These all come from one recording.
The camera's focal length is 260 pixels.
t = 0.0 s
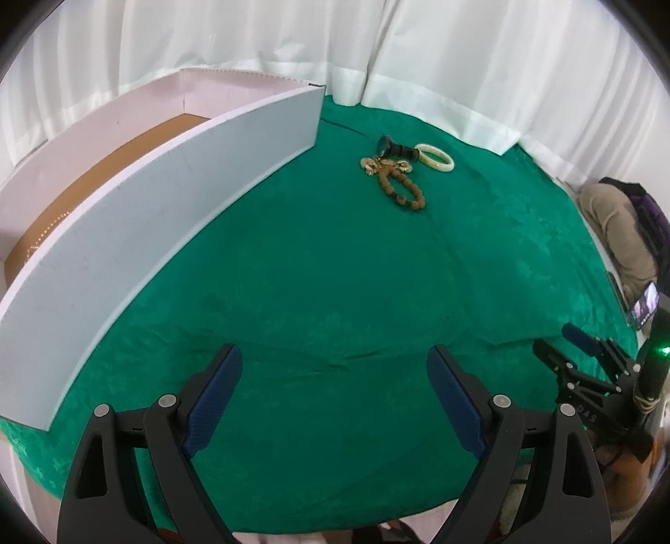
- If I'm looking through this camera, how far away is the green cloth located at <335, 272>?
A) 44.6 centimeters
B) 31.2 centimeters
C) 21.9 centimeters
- C
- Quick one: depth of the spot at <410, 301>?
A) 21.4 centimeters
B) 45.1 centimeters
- A
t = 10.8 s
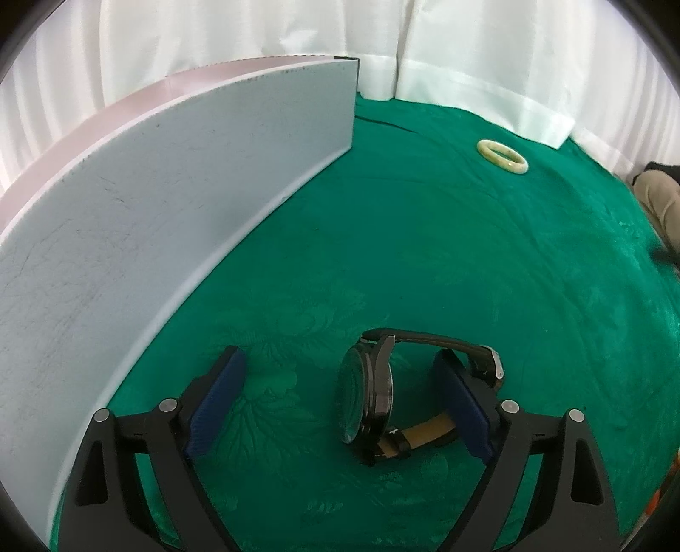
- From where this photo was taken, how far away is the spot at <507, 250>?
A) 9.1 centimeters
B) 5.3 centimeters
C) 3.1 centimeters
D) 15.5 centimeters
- D
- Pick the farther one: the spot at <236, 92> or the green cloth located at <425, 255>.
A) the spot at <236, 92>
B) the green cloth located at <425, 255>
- B
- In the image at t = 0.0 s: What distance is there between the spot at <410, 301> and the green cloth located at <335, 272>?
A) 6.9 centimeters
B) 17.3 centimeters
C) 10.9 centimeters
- A
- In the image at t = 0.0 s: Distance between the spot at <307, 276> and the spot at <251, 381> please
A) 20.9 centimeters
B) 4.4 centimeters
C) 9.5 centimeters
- C
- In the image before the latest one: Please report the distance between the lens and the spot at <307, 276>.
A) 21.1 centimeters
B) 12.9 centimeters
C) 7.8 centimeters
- A
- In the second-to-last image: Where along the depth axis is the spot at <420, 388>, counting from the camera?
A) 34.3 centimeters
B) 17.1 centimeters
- B
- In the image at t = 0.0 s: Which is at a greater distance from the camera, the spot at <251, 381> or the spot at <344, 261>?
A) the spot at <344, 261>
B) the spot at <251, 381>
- A
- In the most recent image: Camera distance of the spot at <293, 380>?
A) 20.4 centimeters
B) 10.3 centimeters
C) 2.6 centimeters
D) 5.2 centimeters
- B
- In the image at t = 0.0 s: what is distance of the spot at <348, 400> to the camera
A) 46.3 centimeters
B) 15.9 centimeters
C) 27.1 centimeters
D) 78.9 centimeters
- B
